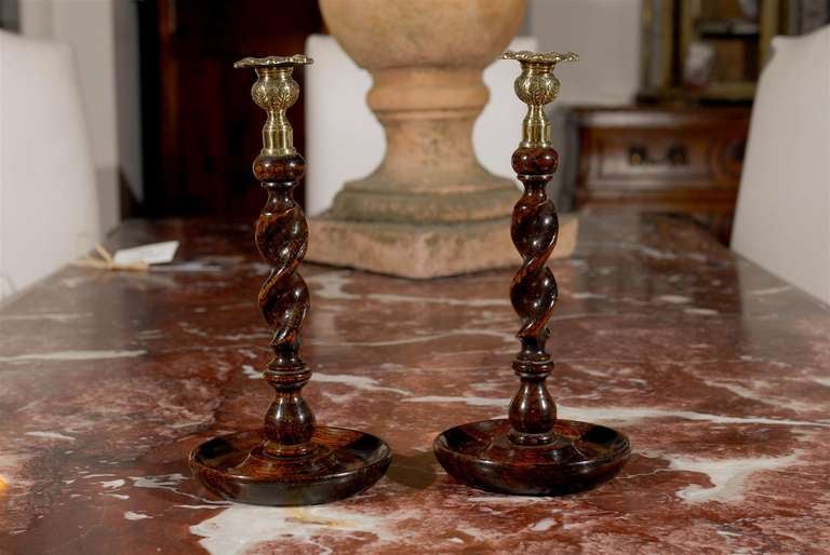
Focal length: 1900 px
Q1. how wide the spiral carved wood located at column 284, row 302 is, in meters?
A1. Approximately 0.03 m

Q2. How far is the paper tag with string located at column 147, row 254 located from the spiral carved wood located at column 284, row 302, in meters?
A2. Approximately 1.19 m

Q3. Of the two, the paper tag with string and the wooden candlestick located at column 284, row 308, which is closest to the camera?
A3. The wooden candlestick

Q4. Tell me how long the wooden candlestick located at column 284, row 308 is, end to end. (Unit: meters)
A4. Approximately 0.29 m

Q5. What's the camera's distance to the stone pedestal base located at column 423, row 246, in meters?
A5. Approximately 2.20 m

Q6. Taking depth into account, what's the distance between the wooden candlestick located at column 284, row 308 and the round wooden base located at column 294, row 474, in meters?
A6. Approximately 0.11 m

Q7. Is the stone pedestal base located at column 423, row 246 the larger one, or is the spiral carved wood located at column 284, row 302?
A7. The stone pedestal base

